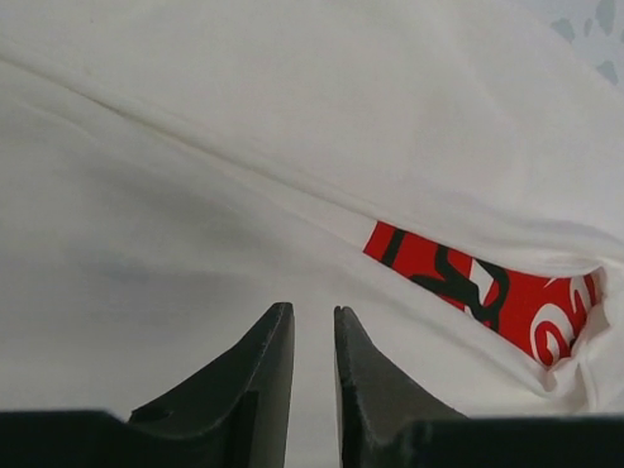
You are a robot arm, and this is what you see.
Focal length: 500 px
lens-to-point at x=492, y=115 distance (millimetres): 221
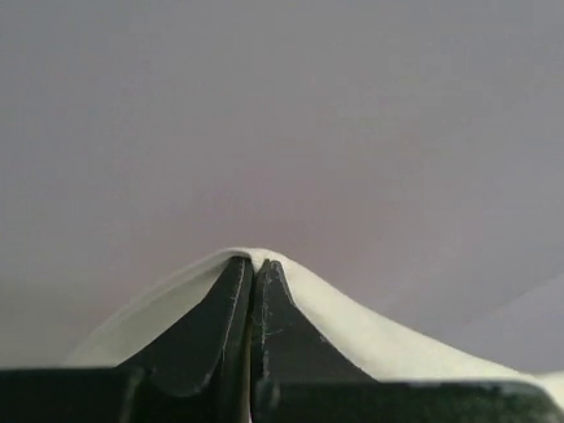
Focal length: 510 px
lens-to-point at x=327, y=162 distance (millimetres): 381
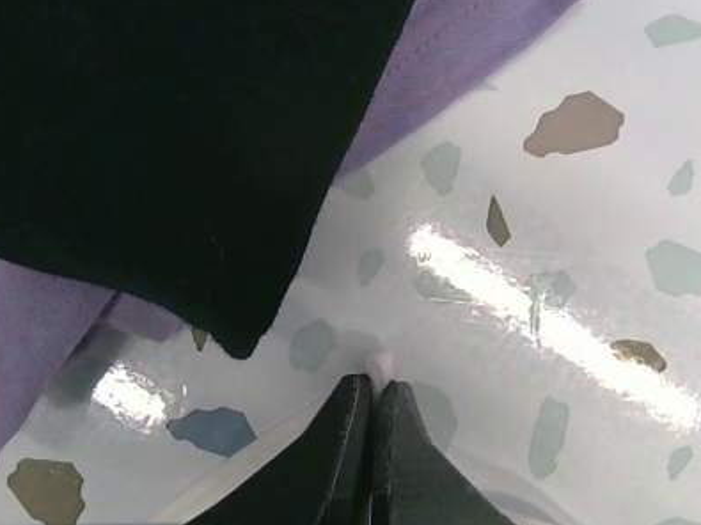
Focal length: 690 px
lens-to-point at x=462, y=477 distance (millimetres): 90
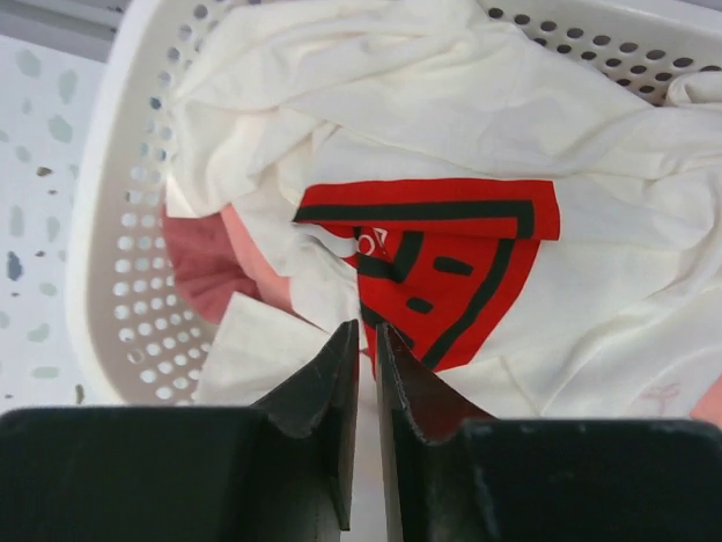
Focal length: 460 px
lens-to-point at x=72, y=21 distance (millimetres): 306
